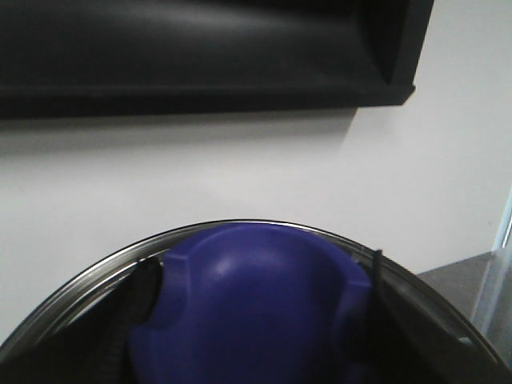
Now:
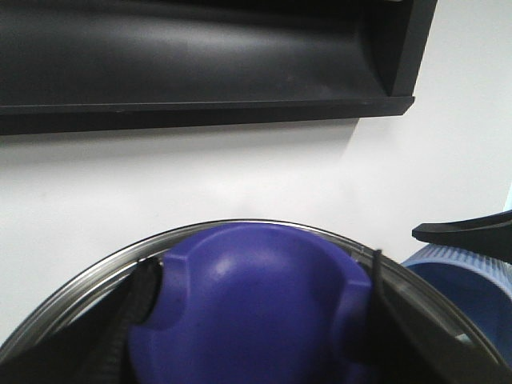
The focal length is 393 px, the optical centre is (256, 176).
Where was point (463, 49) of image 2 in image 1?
[465, 36]
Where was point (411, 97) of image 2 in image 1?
[411, 86]
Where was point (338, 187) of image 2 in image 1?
[334, 181]
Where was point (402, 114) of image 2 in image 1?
[401, 104]
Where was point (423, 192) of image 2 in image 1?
[422, 187]
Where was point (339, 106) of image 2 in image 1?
[335, 93]
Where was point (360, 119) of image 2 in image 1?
[358, 109]
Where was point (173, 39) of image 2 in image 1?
[154, 17]
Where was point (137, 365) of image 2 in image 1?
on the gripper
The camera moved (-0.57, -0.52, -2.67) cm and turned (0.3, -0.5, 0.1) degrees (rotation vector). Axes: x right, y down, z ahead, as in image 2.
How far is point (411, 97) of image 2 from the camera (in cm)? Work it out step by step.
In image 1: (411, 86)
Lens distortion: small
Without the rotation = (411, 86) rotated by (-0.3, 0.5, -0.1) degrees = (415, 88)
Shift in y = 88 - 97 = -9 px, too small to triangulate
Estimated depth ~ 43.4 cm
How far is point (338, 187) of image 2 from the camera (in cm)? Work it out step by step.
In image 1: (334, 181)
Lens distortion: small
Without the rotation = (334, 181) rotated by (-0.3, 0.5, -0.1) degrees = (338, 183)
Shift in y = 183 - 187 = -4 px, too small to triangulate
Estimated depth ~ 52.3 cm
